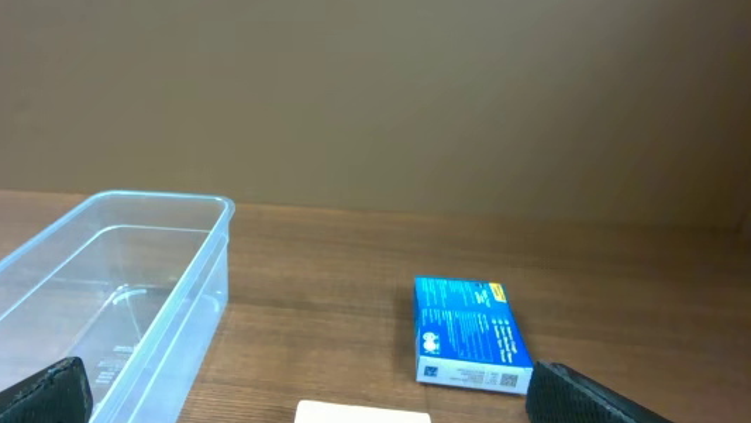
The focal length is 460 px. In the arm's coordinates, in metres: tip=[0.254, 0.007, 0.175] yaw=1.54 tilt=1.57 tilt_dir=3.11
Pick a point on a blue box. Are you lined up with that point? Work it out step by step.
Blue box: at (471, 347)
Spot straight below the gripper: below the image
Gap right in the image ≈ 0.119 m
Gap up in the image ≈ 0.201 m
Image right, in the arm's axes = (cos(yaw), sin(yaw)) = (cos(1.54), sin(1.54)) = (0.031, 1.000)
Image up, in the arm's axes = (-sin(yaw), cos(yaw)) = (-1.000, 0.031)
Move = gap right × image right + gap up × image up = 0.119 × (0.031, 1.000) + 0.201 × (-1.000, 0.031) = (-0.197, 0.125) m
Goal = tip + move = (0.254, 0.007) + (-0.197, 0.125) = (0.057, 0.132) m
Length of the move = √((-0.197)² + 0.125²) = 0.233 m
Lined up (within 0.02 m)? 0.233 ≥ 0.02, so no
